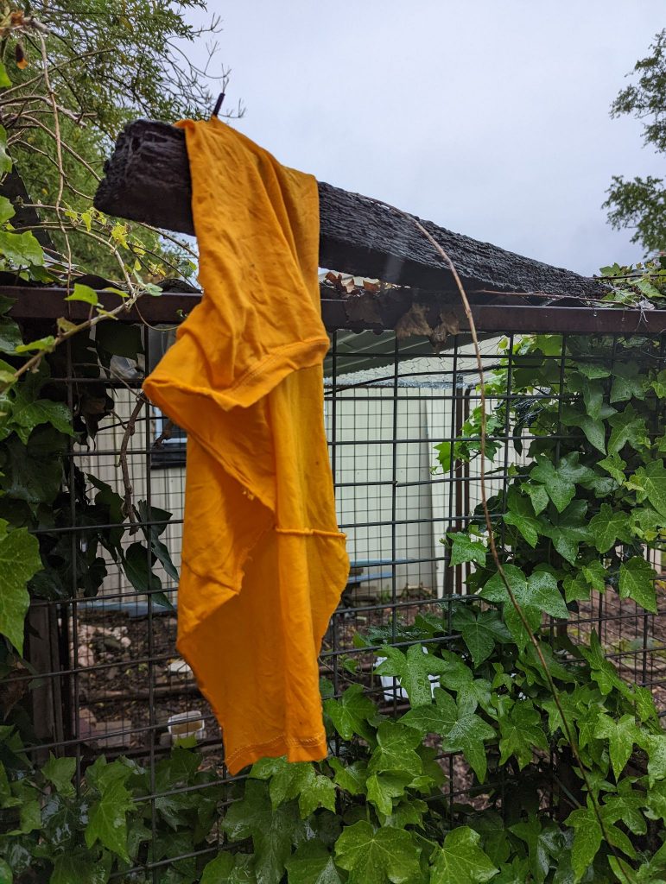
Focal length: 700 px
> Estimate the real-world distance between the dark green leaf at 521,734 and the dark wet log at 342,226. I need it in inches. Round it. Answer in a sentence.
The actual distance between the dark green leaf at 521,734 and the dark wet log at 342,226 is close to 24 inches.
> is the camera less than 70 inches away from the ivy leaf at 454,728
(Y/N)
Y
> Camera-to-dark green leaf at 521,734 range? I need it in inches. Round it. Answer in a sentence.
From the lens, the dark green leaf at 521,734 is about 32 inches away.
